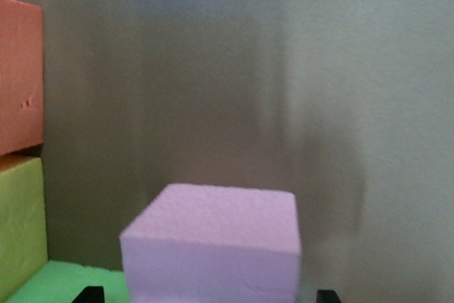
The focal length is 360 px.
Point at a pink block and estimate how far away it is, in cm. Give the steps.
Location: (211, 254)
Opposite edges: (128, 287), (296, 287)
Apparent size = 296 - 128 = 168 px
Actual size ~ 5.6 cm
Depth = focal length * actual size / apparent size = 360 * 5.6 / 168 = 12.0 cm
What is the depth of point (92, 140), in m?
0.172
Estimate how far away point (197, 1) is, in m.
0.150
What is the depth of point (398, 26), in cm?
14.4
